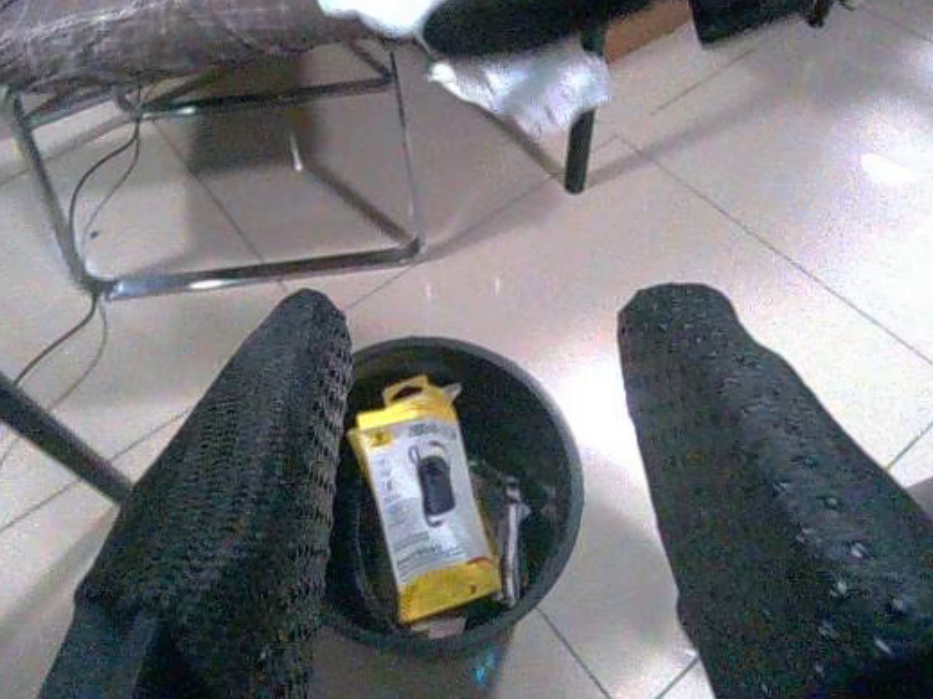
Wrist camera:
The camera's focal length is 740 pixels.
Could you tell me the width of the yellow package at column 407, row 442? Round it. Say it as you would aloud.
=> nine centimetres
Distance of the yellow package at column 407, row 442 from the lens? Round it. Say it as you would aloud.
=> sixty-five centimetres
wondering how long the yellow package at column 407, row 442 is
Round it. Say it as you would aloud.
=> twenty centimetres
